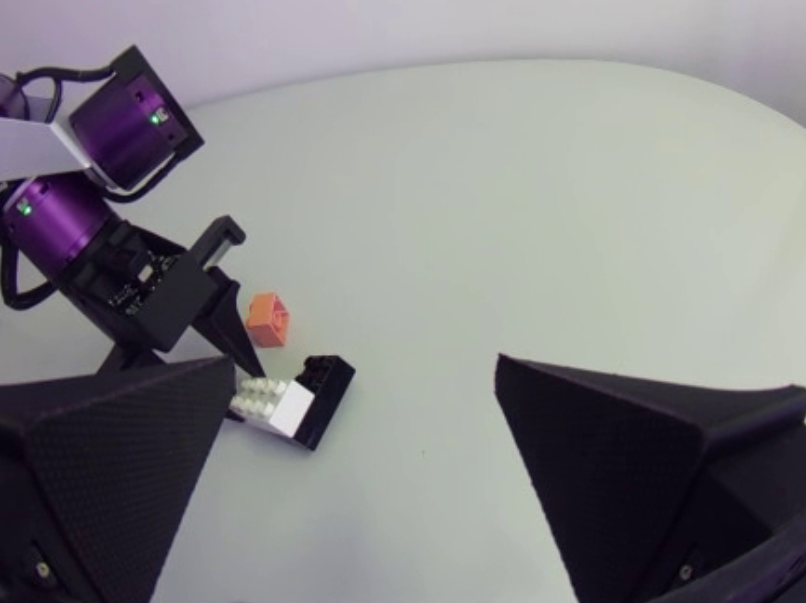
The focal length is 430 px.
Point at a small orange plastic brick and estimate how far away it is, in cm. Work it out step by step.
Location: (268, 313)
Edge pixels: (264, 347), (271, 293)
Apparent size = sqrt((271 - 264)^2 + (347 - 293)^2) = 54 px
True size ≈ 4.3 cm
Depth = focal length * true size / apparent size = 430 * 4.3 / 54 = 34.2 cm
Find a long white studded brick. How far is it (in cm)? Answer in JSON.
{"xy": [272, 401], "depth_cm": 24.3}
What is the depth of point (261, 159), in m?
0.55
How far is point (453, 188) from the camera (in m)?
0.41
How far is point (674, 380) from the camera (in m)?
0.23
